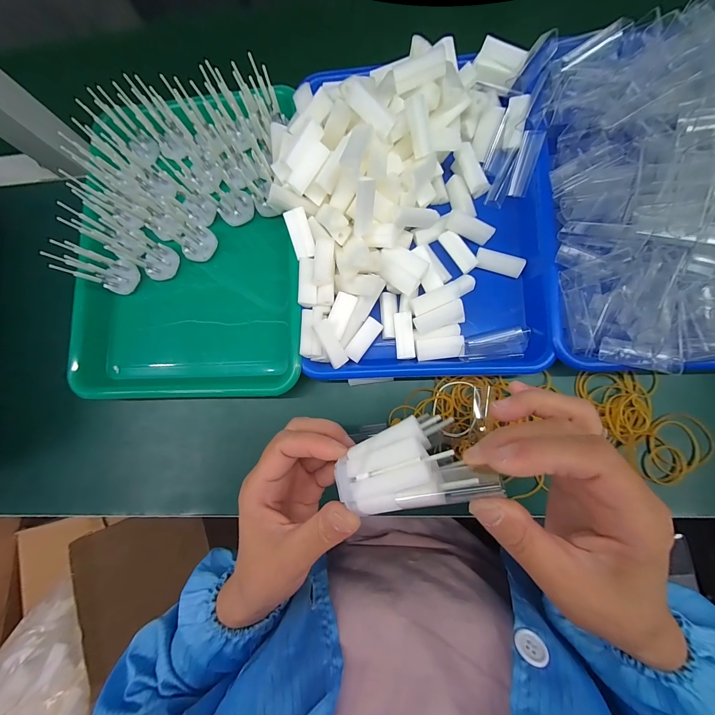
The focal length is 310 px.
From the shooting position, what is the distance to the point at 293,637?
8.49 inches

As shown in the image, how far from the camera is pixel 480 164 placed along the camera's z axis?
1.032 ft

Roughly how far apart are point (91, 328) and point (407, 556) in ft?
1.354

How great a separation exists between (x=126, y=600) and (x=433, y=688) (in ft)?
1.495

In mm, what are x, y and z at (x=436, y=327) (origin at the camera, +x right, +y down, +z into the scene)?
(76, -29, 296)

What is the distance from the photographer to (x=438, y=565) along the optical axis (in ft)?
0.977

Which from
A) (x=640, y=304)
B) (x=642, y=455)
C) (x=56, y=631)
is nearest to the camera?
(x=640, y=304)

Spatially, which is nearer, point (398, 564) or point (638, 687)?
point (638, 687)

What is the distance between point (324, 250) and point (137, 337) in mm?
264

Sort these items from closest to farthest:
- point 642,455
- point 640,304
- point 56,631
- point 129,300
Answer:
point 640,304 → point 642,455 → point 129,300 → point 56,631

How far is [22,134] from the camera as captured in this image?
329 mm

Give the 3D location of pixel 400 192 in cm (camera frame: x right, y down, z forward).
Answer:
(4.0, -15.3, 28.8)

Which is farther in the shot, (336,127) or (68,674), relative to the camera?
(68,674)

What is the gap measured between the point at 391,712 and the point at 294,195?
389 millimetres

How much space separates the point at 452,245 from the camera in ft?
1.026

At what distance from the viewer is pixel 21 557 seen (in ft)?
1.829

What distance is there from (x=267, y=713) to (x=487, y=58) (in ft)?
1.799

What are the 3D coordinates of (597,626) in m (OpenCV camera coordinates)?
(0.109, 0.122, 0.141)

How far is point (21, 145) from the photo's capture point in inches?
13.41

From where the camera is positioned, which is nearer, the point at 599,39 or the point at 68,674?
the point at 599,39

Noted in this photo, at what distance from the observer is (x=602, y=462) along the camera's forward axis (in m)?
0.125

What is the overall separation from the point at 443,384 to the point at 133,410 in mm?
472

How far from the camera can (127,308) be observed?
361mm
